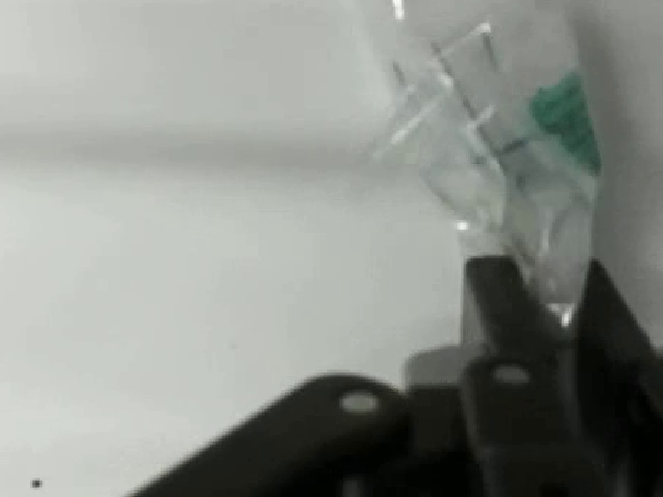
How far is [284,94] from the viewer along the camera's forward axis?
0.527 feet

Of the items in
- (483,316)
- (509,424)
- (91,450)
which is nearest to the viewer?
(509,424)

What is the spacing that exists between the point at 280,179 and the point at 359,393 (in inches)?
2.10

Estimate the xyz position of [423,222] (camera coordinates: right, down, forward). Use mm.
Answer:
(15, -4, 168)

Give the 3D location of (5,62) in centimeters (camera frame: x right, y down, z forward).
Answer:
(-4.7, -2.7, 15.5)

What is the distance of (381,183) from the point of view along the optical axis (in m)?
0.166

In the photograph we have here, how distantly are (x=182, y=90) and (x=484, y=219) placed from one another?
51mm

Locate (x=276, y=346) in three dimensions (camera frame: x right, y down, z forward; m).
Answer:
(-0.009, 0.016, 0.171)

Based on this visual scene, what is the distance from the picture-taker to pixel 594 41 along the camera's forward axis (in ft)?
0.536

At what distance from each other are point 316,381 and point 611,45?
7.7 cm

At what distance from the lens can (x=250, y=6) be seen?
15.7 centimetres

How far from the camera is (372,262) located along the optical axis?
6.66 inches

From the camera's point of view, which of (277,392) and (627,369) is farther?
(277,392)

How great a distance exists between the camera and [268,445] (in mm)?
111

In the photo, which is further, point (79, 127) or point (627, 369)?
point (79, 127)

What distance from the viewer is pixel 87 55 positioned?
0.156m

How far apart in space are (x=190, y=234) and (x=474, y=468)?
7.7cm

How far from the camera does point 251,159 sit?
0.163m

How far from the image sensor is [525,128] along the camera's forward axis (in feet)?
0.537

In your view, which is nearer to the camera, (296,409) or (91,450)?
(296,409)

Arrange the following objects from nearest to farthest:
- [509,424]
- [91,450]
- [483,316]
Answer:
[509,424] → [483,316] → [91,450]

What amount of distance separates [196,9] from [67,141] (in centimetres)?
2.8

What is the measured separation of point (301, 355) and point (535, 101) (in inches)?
2.16
